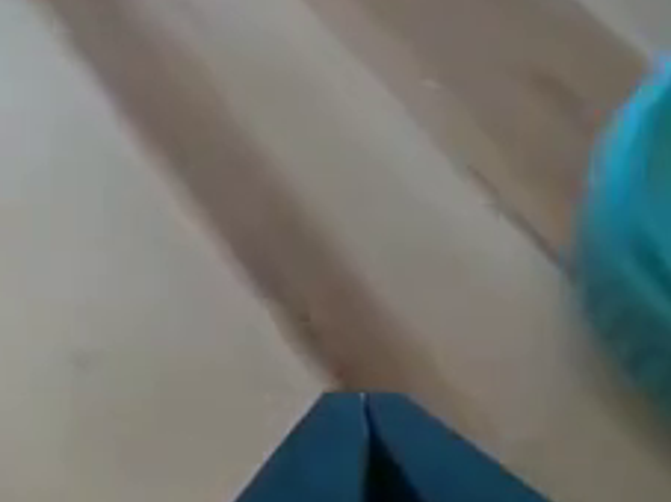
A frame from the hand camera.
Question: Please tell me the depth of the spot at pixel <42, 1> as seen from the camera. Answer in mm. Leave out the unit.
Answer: 198

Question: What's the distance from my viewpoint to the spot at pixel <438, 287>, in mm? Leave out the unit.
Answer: 164

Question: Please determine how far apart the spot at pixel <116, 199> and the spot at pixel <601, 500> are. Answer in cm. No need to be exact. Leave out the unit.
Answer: 10

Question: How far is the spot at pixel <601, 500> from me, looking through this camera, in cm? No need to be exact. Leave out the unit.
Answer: 15

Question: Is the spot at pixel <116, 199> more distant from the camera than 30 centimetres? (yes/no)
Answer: no

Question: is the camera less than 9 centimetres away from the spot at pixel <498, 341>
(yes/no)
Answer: no

